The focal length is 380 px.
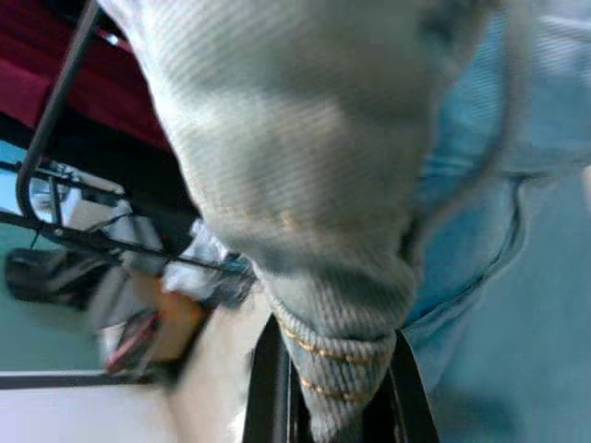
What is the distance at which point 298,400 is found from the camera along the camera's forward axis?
0.209ft

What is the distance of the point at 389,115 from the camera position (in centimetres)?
6.0

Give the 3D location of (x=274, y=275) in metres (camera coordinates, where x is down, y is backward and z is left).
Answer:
(0.009, -0.061, 0.004)

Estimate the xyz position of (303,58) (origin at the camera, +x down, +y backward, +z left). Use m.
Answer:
(-0.023, -0.054, -0.001)

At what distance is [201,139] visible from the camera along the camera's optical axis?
0.060m

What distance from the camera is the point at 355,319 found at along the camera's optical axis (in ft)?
0.197

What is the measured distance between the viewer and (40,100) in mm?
569

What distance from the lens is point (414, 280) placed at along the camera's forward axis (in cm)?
6.2

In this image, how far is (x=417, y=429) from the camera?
0.206 ft

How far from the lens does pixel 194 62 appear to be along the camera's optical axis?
0.056m

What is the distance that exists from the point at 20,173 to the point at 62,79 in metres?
0.158

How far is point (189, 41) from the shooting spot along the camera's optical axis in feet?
0.181

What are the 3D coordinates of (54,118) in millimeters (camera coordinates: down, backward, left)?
(-147, -534, 350)

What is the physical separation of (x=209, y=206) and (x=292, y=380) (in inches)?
1.32

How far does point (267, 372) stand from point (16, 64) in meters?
0.694

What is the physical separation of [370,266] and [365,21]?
3.7 centimetres
